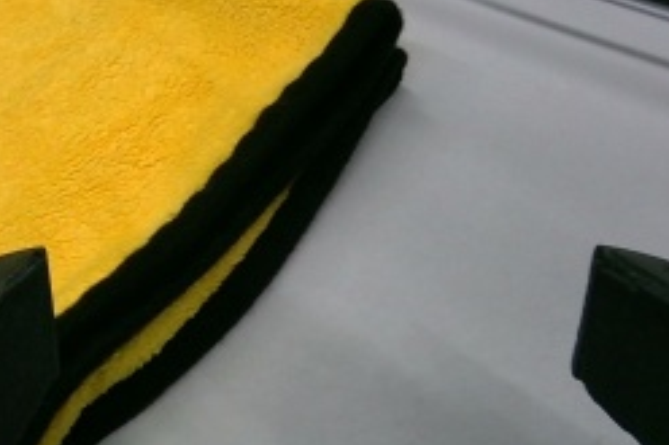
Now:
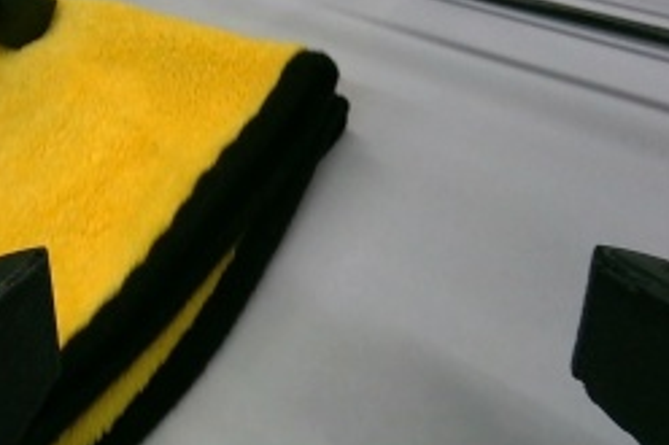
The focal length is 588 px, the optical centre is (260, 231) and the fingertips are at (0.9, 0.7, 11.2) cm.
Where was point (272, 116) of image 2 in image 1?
[335, 60]
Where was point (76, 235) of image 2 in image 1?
[128, 166]
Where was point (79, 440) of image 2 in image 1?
[134, 356]
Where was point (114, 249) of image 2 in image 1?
[169, 178]
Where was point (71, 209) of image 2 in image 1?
[124, 139]
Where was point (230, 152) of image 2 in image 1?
[294, 90]
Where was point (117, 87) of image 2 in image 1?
[171, 26]
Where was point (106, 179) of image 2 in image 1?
[160, 113]
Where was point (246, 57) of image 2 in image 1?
[309, 2]
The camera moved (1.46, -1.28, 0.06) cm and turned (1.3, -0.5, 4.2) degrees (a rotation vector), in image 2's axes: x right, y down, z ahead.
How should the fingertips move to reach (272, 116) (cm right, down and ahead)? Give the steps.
Match in image 1: (335, 60)
Lens distortion: small
Corrected for the turn = (335, 60) rotated by (-1.3, 0.5, -4.2) degrees = (328, 69)
Disparity in x = 328 − 272 = 56 px
Pixels from centre = 328 − 260 = 68 px
Depth = (focal length × move right − pixels from centre × move ahead) ÷ disparity = (588 × 1.46 − 68 × 0.06) ÷ 56 = (858.48 − 4.08) ÷ 56 = 854.4 ÷ 56 = 15.3 cm
Right of the camera = (x − centre x) × depth ÷ focal length = (272 − 260) × 15.3 ÷ 588 = 0.3 cm
Down from the camera = (y − centre y) × depth ÷ focal length = (116 − 231) × 15.3 ÷ 588 = -3.0 cm
Offset = (right, down, depth) − fingertips = (0.3, -3.0, 15.3) − (0.9, 0.7, 11.2) = (-0.6, -3.7, 4.1) cm
Between the fingers? no
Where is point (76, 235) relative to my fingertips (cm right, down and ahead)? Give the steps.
Match in image 1: (128, 166)
Lens distortion: small
Corrected for the turn = (128, 166) rotated by (-1.3, 0.5, -4.2) degrees = (130, 189)
Disparity in x = 130 − 76 = 54 px
Pixels from centre = 130 − 260 = -130 px
Depth = (focal length × move right − pixels from centre × move ahead) ÷ disparity = (588 × 1.46 − (-130) × 0.06) ÷ 54 = (858.48 − (-7.8)) ÷ 54 = 866.28 ÷ 54 = 16.0 cm
Right of the camera = (x − centre x) × depth ÷ focal length = (76 − 260) × 16.0 ÷ 588 = -5.0 cm
Down from the camera = (y − centre y) × depth ÷ focal length = (235 − 231) × 16.0 ÷ 588 = 0.1 cm
Offset = (right, down, depth) − fingertips = (-5.0, 0.1, 16.0) − (0.9, 0.7, 11.2) = (-5.9, -0.6, 4.8) cm
Between the fingers? no
